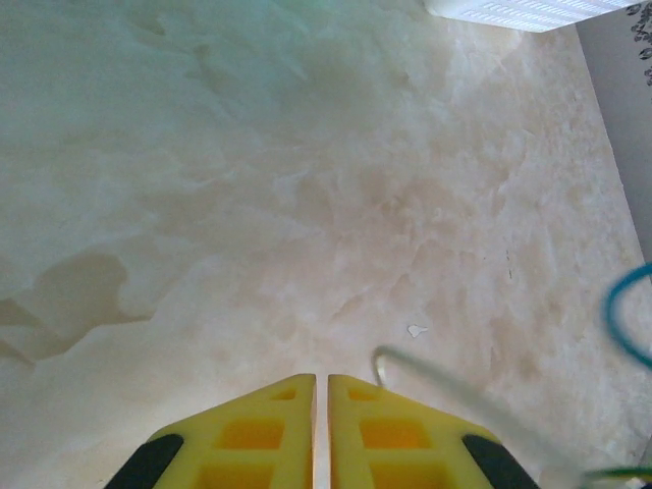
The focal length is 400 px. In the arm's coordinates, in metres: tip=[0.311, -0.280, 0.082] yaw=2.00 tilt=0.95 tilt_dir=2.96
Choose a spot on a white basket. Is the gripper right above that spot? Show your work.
White basket: at (544, 19)
Going straight down, the gripper lands at: (206, 381)
Offset right in the image ≈ 0.242 m
Offset up in the image ≈ 0.276 m
Image right, in the arm's axes = (cos(yaw), sin(yaw)) = (cos(2.00), sin(2.00)) = (-0.416, 0.909)
Image up, in the arm's axes = (-sin(yaw), cos(yaw)) = (-0.909, -0.416)
Move = offset right × image right + offset up × image up = 0.242 × (-0.416, 0.909) + 0.276 × (-0.909, -0.416) = (-0.352, 0.105) m
New position = tip + move = (0.311, -0.280) + (-0.352, 0.105) = (-0.041, -0.175) m
Distance to move = √((-0.352)² + 0.105²) = 0.367 m
Lined up (within 0.02 m)? 0.367 ≥ 0.02, so no
